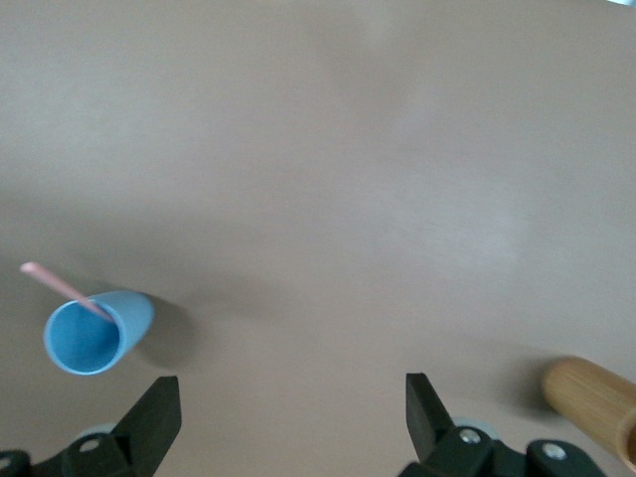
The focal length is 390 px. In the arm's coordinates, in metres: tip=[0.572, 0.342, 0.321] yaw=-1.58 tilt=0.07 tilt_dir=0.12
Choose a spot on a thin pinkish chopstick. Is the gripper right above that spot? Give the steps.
Thin pinkish chopstick: pixel (32, 268)
Where the gripper would land: (311, 277)
Offset right in the image ~ -0.249 m
Offset up in the image ~ 0.029 m
Image right, in the arm's axes = (cos(yaw), sin(yaw)) = (cos(-1.58), sin(-1.58)) = (-0.009, -1.000)
Image up, in the arm's axes = (-sin(yaw), cos(yaw)) = (1.000, -0.009)
Move = offset right * image right + offset up * image up = -0.249 * (-0.009, -1.000) + 0.029 * (1.000, -0.009) = (0.031, 0.249) m
Goal = tip + move = (0.572, 0.342) + (0.031, 0.249) = (0.603, 0.591) m
Distance to move = sqrt(0.031**2 + 0.249**2) = 0.251 m
Lined up (within 0.02 m)? 0.251 >= 0.02, so no
